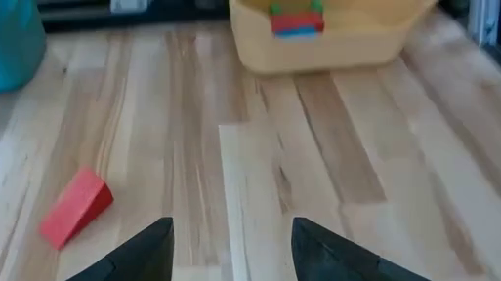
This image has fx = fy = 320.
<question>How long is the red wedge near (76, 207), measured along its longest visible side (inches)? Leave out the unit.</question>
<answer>2.6</answer>
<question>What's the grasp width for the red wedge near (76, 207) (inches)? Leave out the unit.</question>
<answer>1.4</answer>
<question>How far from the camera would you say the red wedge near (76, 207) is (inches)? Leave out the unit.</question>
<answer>10.0</answer>
